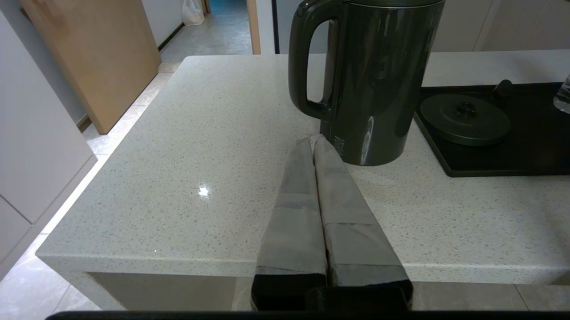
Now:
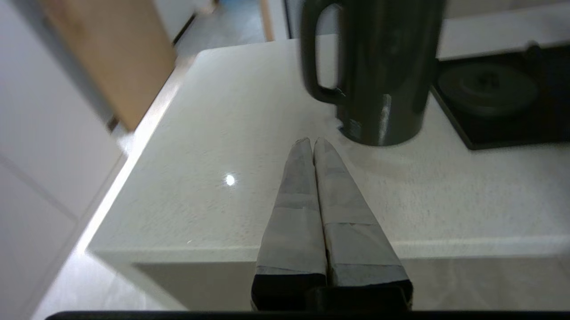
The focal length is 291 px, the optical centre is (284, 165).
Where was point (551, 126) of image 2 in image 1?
[522, 159]
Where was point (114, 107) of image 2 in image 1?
[88, 107]
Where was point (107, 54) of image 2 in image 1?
[88, 52]
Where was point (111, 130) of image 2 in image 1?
[83, 129]
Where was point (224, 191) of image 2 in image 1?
[198, 199]
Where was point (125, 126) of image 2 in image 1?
[98, 128]
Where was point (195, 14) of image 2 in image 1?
[183, 23]
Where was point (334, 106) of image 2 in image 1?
[318, 122]
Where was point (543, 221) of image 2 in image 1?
[516, 250]
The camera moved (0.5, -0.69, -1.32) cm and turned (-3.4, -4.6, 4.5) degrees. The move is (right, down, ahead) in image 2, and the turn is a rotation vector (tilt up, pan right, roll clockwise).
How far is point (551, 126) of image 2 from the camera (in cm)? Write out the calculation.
Match in image 1: (522, 159)
Lens distortion: small
Corrected for the turn = (522, 159) rotated by (3.4, 4.6, -4.5) degrees = (563, 119)
Shift in x = 563 - 551 = 12 px
Pixels from centre = 563 - 284 = 279 px
Depth = (focal length · move right - pixels from centre · move ahead) / shift = (291 · 0.5 - 279 · (-1.32)) / 12 = (145.5 - (-368.28)) / 12 = 513.78 / 12 = 42.8 cm
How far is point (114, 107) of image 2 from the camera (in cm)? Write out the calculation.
Match in image 1: (88, 107)
Lens distortion: small
Corrected for the turn = (88, 107) rotated by (3.4, 4.6, -4.5) degrees = (114, 106)
Shift in y = 106 - 107 = -1 px, too small to triangulate
Estimated depth ≈ 218.3 cm
